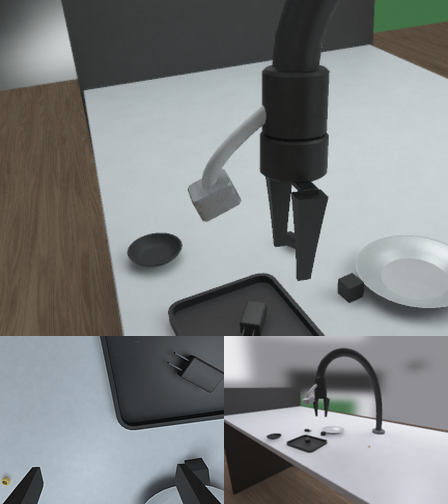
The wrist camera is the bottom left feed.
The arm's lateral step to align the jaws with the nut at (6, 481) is 17 centimeters left.
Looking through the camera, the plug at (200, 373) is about 21 centimeters away.
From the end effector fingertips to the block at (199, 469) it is 21 centimeters.
